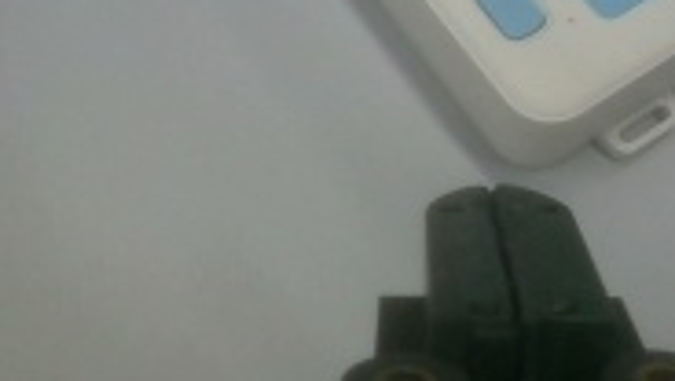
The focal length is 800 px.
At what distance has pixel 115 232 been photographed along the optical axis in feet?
0.677

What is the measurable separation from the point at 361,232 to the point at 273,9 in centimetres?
7.0

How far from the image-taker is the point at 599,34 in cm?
18.2

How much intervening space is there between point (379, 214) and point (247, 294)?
0.125 ft

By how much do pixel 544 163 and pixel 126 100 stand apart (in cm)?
11.1

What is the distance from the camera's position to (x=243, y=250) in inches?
7.95

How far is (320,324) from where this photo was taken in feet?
0.635

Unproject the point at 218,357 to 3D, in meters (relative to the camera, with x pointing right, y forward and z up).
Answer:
(-0.028, 0.193, -0.040)

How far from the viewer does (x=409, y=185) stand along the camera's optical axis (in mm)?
204

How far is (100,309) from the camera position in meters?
0.200

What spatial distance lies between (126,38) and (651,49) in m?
0.139

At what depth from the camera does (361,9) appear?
22.4cm

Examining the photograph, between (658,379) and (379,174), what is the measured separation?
0.138m

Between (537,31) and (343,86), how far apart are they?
2.21 inches

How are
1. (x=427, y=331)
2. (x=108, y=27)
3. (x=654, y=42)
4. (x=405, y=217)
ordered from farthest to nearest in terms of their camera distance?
1. (x=108, y=27)
2. (x=405, y=217)
3. (x=654, y=42)
4. (x=427, y=331)

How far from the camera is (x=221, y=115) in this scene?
21.6 cm

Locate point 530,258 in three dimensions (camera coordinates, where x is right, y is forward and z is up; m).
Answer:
(0.023, 0.093, -0.008)

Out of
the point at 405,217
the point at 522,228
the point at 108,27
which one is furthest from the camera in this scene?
the point at 108,27

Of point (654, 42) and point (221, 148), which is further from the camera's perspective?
point (221, 148)

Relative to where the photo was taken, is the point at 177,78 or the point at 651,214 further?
the point at 177,78

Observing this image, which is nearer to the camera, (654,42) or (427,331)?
(427,331)

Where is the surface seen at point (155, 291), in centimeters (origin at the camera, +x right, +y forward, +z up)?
(-4.4, 20.0, -2.5)

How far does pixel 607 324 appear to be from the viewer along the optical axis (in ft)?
0.260
